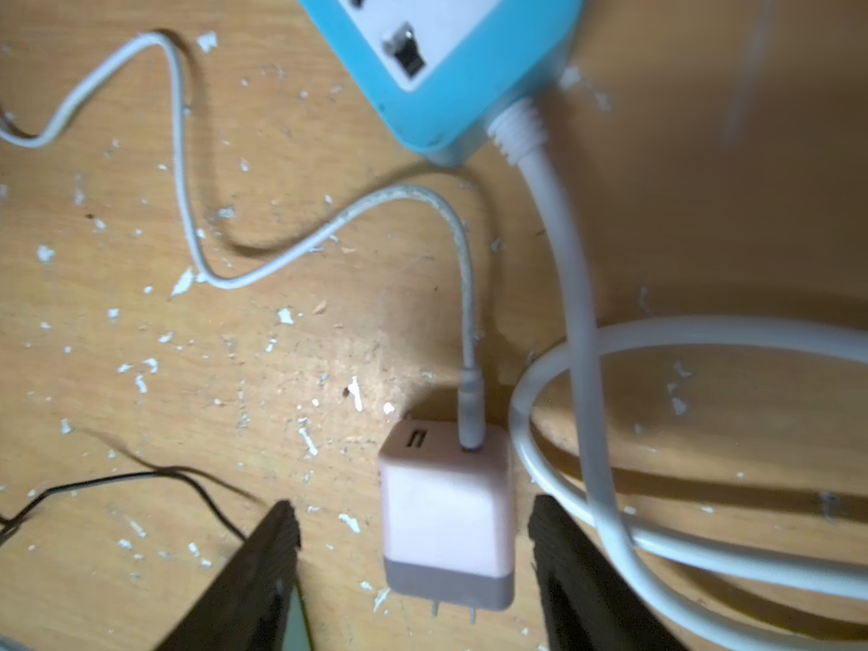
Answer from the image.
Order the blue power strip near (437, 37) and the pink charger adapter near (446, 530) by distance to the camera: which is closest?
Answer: It looks like the blue power strip is nearer.
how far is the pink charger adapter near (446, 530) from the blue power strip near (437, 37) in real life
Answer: It's about 11.9 cm.
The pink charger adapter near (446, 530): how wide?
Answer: roughly 3.9 cm
